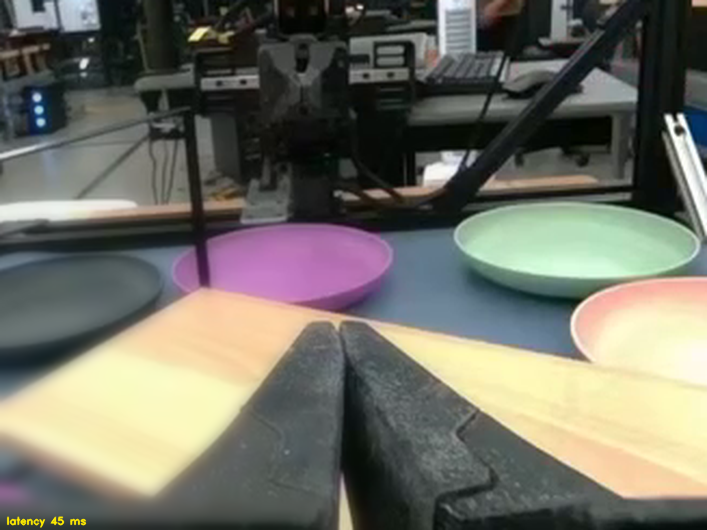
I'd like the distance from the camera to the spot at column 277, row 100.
21.6 inches
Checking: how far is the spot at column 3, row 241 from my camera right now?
29.5 inches
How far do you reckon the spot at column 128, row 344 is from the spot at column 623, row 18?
22.9 inches
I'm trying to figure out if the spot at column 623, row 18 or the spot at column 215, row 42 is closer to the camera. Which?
The spot at column 215, row 42
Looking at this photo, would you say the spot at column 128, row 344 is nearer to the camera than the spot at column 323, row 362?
No
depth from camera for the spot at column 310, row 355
3.6 inches
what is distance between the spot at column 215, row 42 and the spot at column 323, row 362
21.1 inches
